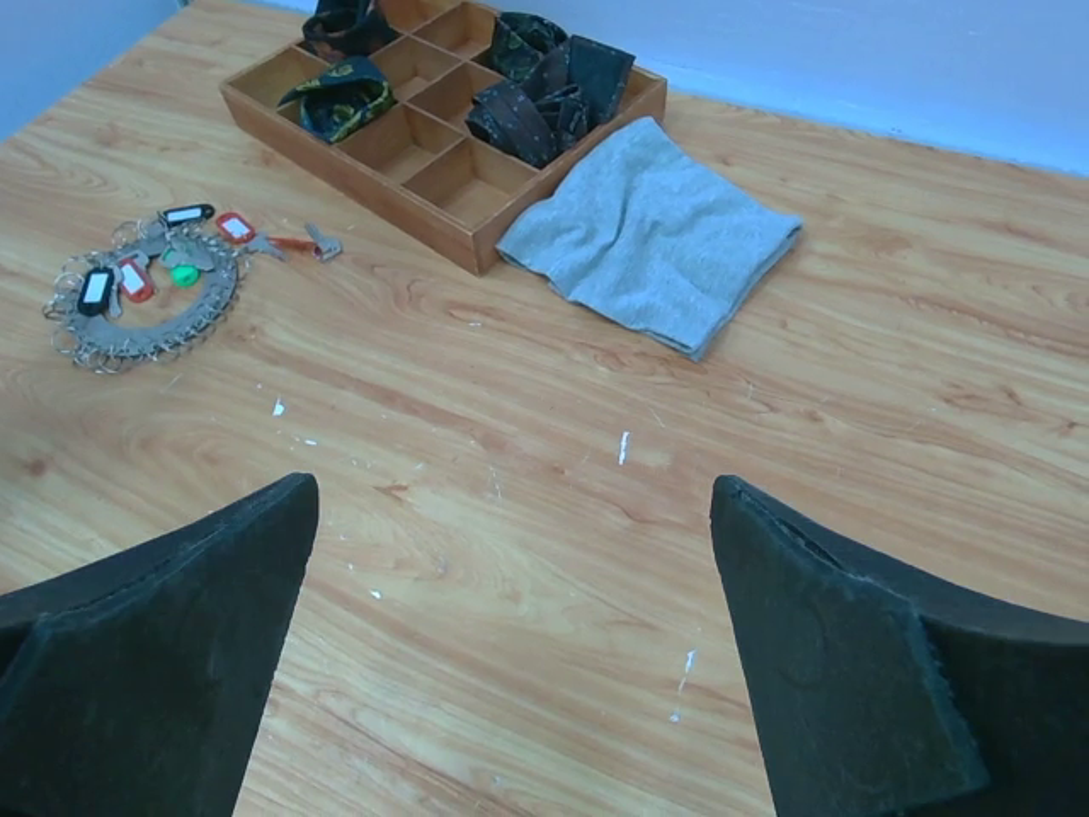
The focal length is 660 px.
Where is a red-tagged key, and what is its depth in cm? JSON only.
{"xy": [138, 285], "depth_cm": 55.7}
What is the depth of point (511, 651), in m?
0.386
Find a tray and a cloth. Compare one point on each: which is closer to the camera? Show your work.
Tray: pixel (485, 182), depth ≈ 60.3 cm
Cloth: pixel (644, 237), depth ≈ 52.7 cm
Depths: 52.7 < 60.3
Closer: cloth
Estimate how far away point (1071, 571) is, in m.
0.394
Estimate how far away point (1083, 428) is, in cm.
44.5
